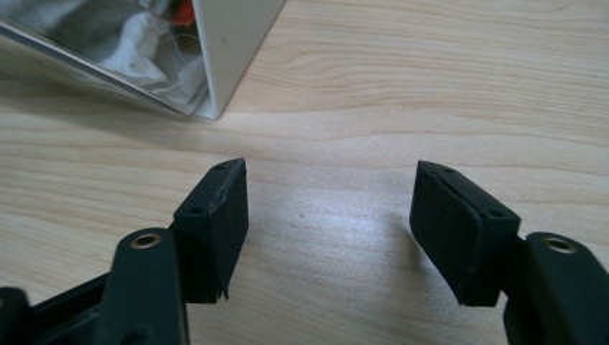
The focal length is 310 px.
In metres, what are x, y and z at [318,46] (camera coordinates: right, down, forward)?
(0.007, -0.065, 0.160)

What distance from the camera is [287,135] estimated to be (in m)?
0.13

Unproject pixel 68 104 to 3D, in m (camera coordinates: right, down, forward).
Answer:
(-0.110, -0.032, 0.144)

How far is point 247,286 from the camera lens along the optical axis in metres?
0.10

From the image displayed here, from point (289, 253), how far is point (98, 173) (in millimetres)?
85

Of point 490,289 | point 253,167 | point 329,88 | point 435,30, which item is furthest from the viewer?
point 435,30

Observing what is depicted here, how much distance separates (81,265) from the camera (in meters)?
0.11

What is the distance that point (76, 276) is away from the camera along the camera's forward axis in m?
0.10

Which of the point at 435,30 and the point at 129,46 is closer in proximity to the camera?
the point at 129,46

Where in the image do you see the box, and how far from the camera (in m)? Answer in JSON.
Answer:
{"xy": [229, 43], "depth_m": 0.130}

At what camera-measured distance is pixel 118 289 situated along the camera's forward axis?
0.161 ft

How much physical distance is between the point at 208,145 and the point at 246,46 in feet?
0.17

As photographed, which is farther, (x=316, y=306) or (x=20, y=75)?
(x=20, y=75)

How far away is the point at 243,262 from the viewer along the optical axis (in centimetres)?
10.5

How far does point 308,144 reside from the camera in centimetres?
12.9

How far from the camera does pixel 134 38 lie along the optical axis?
0.348 feet

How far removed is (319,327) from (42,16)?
11.8 cm

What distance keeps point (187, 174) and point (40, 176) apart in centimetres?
6.0
